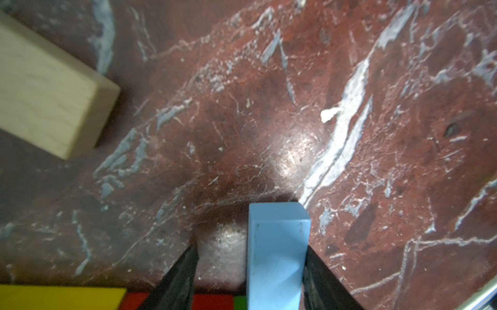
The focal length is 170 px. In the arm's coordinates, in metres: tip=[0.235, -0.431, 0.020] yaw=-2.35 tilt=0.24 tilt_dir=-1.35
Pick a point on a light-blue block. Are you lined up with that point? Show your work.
Light-blue block: pixel (278, 221)
Where the gripper would land: (248, 252)
Gap right in the picture ≈ 0.013 m
Gap up in the picture ≈ 0.024 m
Picture right, in the arm's axes = (cos(yaw), sin(yaw)) = (cos(-2.35), sin(-2.35)) = (-0.703, -0.711)
Picture up, in the arm's axes = (-sin(yaw), cos(yaw)) = (0.711, -0.703)
Move = gap right × picture right + gap up × picture up = 0.013 × (-0.703, -0.711) + 0.024 × (0.711, -0.703) = (0.008, -0.026) m
Goal = tip + move = (0.235, -0.431) + (0.008, -0.026) = (0.243, -0.457) m
Length of the move = √(0.008² + (-0.026)²) = 0.027 m
Lined up (within 0.02 m)? 0.027 ≥ 0.02, so no
